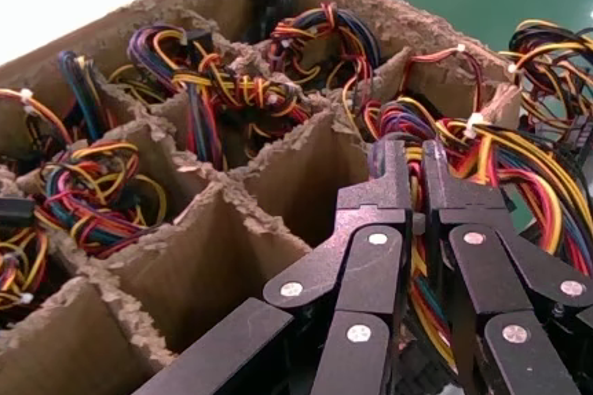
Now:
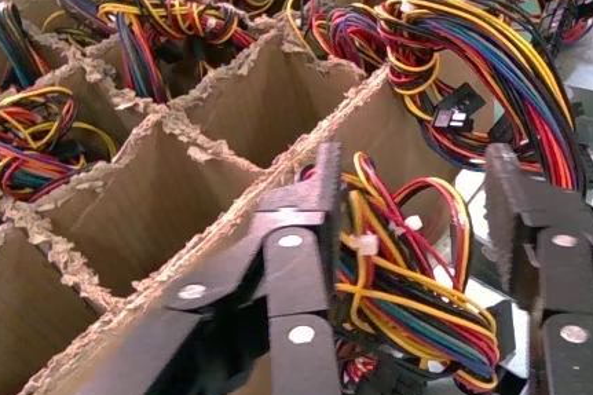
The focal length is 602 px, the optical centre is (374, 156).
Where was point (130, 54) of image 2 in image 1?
[196, 121]
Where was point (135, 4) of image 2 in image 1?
[208, 77]
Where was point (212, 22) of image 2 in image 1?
[273, 98]
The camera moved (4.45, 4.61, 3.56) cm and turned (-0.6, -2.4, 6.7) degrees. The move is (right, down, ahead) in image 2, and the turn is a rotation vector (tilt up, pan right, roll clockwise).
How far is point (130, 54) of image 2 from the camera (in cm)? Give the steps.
Match in image 1: (196, 121)
Lens distortion: small
Without the rotation = (196, 121) rotated by (0.6, 2.4, -6.7) degrees = (220, 134)
Shift in x = 220 − 130 = 90 px
Pixels from centre = 220 − 374 = -154 px
Depth = (focal length × move right − pixels from centre × move ahead) ÷ shift = (602 × 4.45 − (-154) × 3.56) ÷ 90 = (2678.9 − (-548.24)) ÷ 90 = 3227.14 ÷ 90 = 35.9 cm
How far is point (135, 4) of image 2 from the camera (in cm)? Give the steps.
Match in image 1: (208, 77)
Lens distortion: small
Without the rotation = (208, 77) rotated by (0.6, 2.4, -6.7) degrees = (226, 90)
Shift in x = 226 − 135 = 91 px
Pixels from centre = 226 − 374 = -148 px
Depth = (focal length × move right − pixels from centre × move ahead) ÷ shift = (602 × 4.45 − (-148) × 3.56) ÷ 91 = (2678.9 − (-526.88)) ÷ 91 = 3205.78 ÷ 91 = 35.2 cm
